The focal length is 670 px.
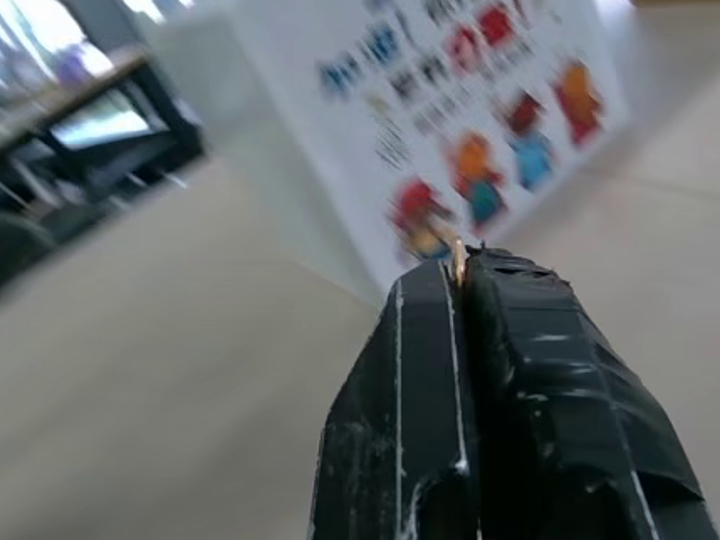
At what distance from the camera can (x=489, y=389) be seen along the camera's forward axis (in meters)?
0.070

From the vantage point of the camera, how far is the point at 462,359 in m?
0.069

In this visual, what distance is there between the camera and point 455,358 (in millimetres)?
69

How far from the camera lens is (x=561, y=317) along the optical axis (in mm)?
71

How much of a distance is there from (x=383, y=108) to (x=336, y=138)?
0.023m

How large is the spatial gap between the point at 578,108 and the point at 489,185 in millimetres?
64

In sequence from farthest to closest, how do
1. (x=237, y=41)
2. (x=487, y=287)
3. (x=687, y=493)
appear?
(x=237, y=41) → (x=487, y=287) → (x=687, y=493)

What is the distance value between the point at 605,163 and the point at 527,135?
0.178 ft

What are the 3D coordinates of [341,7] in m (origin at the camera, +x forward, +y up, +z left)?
(0.235, 0.096, 0.007)

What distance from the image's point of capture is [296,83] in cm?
23.4

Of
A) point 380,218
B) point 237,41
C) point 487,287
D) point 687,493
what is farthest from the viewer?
point 380,218

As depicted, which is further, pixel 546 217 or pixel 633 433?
pixel 546 217

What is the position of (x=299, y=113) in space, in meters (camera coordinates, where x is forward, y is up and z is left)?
(0.238, 0.057, 0.022)

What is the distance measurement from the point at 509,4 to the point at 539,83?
0.040 meters

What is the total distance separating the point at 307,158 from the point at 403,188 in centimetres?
4.5

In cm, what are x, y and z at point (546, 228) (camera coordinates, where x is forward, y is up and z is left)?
(30.7, 1.9, -8.7)

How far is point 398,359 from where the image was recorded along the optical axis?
6.9 cm

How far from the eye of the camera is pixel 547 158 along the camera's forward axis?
0.309 metres

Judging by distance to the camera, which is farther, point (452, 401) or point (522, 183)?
point (522, 183)

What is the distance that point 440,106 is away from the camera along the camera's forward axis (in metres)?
0.269

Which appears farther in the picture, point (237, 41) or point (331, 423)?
point (237, 41)

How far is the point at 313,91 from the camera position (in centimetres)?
23.9
